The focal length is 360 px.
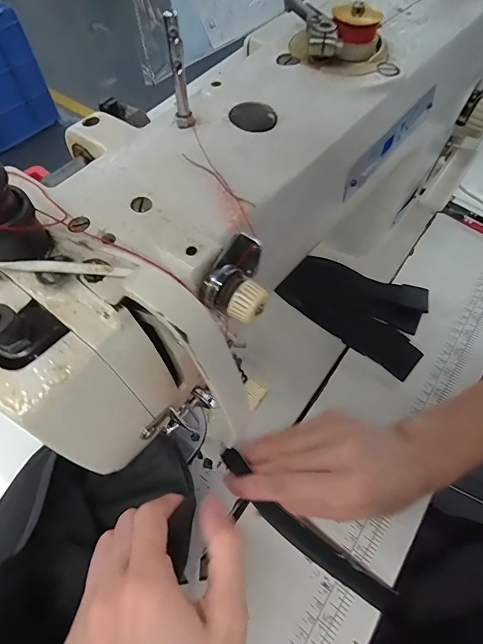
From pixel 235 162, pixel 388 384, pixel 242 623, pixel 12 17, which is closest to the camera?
pixel 235 162

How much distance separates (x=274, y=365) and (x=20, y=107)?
2.013 metres

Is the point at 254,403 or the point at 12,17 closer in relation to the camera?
the point at 254,403

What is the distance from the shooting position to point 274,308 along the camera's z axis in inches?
14.19

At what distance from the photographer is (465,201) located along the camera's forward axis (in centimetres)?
44.0

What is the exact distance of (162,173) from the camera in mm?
138

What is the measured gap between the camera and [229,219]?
13.5cm

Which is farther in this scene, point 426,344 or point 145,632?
point 426,344

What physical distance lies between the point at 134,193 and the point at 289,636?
0.947ft

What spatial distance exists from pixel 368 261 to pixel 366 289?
3.7cm

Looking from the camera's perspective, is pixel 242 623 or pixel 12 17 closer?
pixel 242 623

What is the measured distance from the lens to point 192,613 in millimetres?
162

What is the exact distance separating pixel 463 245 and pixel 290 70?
33.0 cm

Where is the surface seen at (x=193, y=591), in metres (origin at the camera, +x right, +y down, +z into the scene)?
(-0.023, 0.131, 0.176)

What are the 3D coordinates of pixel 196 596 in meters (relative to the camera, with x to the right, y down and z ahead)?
(-0.021, 0.131, 0.174)

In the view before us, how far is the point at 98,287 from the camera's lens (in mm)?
113

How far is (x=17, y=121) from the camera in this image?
1.706 m

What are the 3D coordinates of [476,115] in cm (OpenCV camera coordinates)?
(20.3, -17.8, 31.4)

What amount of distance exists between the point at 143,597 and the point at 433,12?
0.388 meters

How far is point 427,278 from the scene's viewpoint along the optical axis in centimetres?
38.3

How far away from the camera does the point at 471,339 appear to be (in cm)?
35.5

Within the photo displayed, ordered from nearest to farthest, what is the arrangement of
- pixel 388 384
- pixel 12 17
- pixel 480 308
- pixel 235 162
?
pixel 235 162 → pixel 388 384 → pixel 480 308 → pixel 12 17

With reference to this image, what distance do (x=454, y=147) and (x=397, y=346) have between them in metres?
0.241
